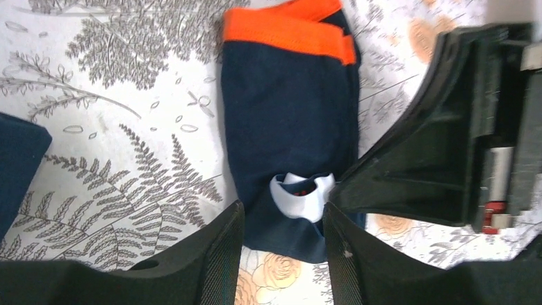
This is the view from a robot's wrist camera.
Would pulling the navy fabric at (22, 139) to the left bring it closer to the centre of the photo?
no

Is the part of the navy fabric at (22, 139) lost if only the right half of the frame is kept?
yes

